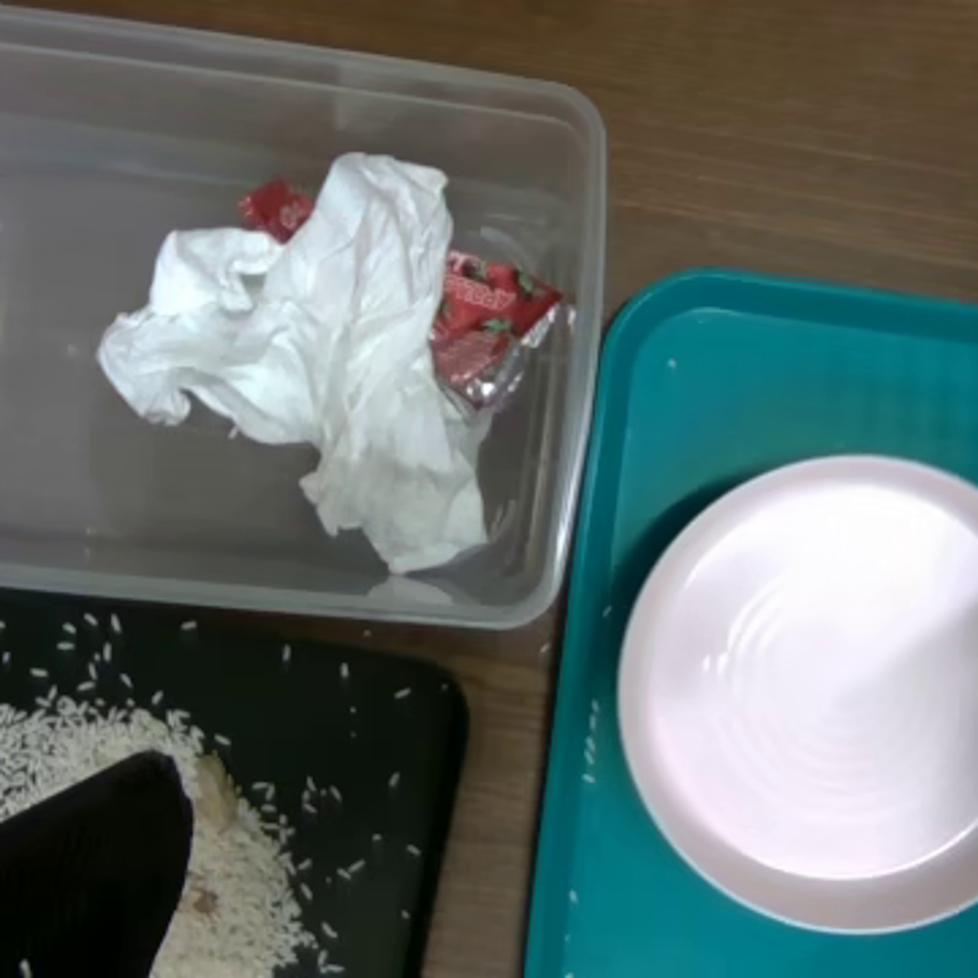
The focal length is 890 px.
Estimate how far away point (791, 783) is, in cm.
37.0
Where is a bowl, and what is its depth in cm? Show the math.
Pixel: (857, 620)
Edges: (797, 925), (898, 463)
Span in pixels = √((898 − 797)² + (925 − 463)²) = 473 px
True span ≈ 19.3 cm
Depth = focal length × true span / span in pixels = 890 × 19.3 / 473 = 36.3 cm
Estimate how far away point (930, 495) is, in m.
0.371
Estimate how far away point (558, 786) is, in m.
0.379
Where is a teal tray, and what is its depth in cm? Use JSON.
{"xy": [764, 370], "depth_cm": 40.2}
